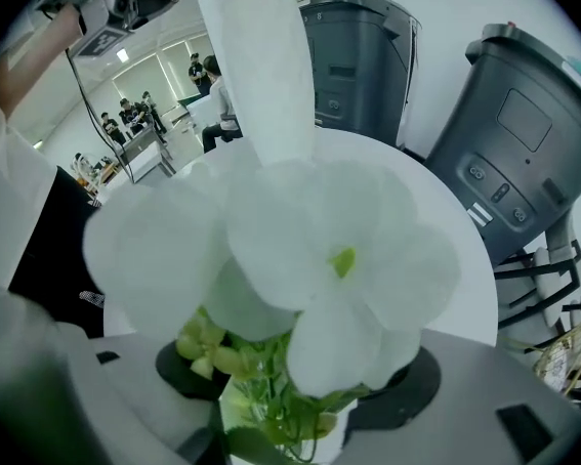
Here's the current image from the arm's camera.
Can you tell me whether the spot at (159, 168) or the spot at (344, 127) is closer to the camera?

spot at (344, 127)

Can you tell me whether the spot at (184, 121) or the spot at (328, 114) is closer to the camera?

spot at (328, 114)

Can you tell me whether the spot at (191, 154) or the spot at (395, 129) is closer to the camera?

spot at (395, 129)

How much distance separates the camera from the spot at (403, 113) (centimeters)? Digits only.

61.9

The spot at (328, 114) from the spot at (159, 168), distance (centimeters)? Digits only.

103.8

